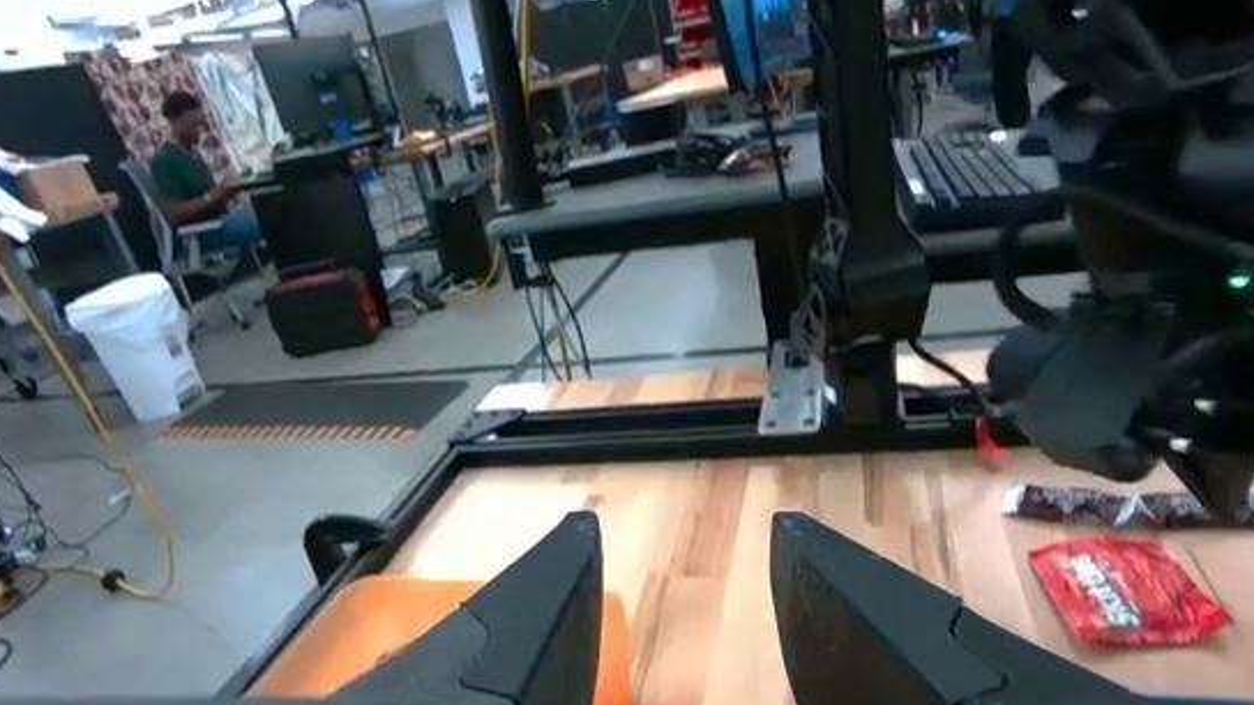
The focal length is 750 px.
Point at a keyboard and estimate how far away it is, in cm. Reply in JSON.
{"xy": [969, 187], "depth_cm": 88.5}
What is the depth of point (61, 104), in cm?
426.4
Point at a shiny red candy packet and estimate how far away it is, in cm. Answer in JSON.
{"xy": [1128, 597], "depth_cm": 40.7}
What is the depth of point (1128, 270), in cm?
30.2
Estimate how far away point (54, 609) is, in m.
2.32
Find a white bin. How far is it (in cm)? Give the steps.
Pixel: (130, 316)
Edges: (107, 286), (185, 398)
Size in pixels = √((185 − 107)² + (398 − 286)²) = 136 px
Real size ≈ 62.0 cm
Depth = focal length × real size ÷ size in pixels = 750 × 62.0 ÷ 136 = 341.9 cm
